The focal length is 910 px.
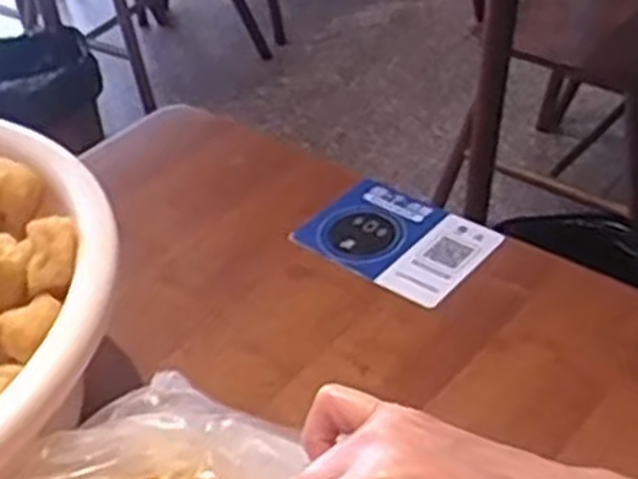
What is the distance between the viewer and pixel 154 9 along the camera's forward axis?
9.404ft

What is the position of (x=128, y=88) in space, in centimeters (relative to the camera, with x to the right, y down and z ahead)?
(-52.8, -41.4, 255.8)

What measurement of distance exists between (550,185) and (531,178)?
1.46 inches

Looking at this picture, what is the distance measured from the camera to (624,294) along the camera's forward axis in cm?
56.4

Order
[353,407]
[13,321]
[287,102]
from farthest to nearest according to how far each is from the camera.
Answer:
1. [287,102]
2. [13,321]
3. [353,407]

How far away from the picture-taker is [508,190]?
1.879 meters

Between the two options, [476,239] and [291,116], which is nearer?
[476,239]

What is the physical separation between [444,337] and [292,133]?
1.808 metres

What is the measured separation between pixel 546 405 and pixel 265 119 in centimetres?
192.6

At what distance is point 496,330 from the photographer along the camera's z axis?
55.8 cm

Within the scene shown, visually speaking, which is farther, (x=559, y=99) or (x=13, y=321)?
(x=559, y=99)

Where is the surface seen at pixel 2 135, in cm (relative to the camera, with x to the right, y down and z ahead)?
(-18.9, -6.2, 55.1)

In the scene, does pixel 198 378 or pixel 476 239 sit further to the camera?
pixel 476 239

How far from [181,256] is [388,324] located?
0.165m

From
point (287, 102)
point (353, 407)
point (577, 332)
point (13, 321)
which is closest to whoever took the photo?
point (353, 407)

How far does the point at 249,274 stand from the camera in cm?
62.4

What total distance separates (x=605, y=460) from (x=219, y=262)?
0.291 m

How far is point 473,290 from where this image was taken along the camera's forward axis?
1.926 ft

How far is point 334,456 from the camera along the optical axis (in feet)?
1.077

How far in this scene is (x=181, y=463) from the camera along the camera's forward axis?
0.391 metres

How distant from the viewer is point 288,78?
102.04 inches

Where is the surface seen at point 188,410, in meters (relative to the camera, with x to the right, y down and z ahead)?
(-0.060, 0.079, 0.418)

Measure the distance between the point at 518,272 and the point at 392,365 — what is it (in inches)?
4.37
